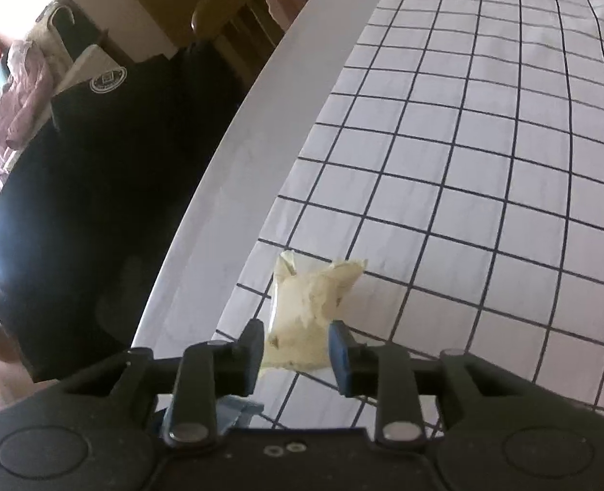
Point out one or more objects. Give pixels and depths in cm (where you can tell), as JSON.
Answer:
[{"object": "checked tablecloth", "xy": [498, 157], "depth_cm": 22.9}, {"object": "cream packet", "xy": [305, 312]}]

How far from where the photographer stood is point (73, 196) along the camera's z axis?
51.3 cm

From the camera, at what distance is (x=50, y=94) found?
3.892 ft

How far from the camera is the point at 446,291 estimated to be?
0.686 feet

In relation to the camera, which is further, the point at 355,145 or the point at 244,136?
the point at 244,136

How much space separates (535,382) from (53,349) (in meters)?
0.652

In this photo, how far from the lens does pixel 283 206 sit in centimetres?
28.1

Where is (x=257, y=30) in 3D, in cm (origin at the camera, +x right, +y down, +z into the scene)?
(-8.8, -43.0, 62.8)

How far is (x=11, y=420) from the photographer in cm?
4.6

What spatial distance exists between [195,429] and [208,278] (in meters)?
0.232

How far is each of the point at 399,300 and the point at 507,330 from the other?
0.235 ft

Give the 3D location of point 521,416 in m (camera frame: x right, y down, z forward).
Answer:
(0.043, 0.033, 0.055)

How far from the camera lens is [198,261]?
0.961 ft

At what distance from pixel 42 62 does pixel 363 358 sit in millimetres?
1801

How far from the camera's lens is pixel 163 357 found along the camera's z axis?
0.880ft

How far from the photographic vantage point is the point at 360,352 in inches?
3.91

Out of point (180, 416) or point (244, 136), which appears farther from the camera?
point (244, 136)

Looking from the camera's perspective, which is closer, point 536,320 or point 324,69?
point 536,320
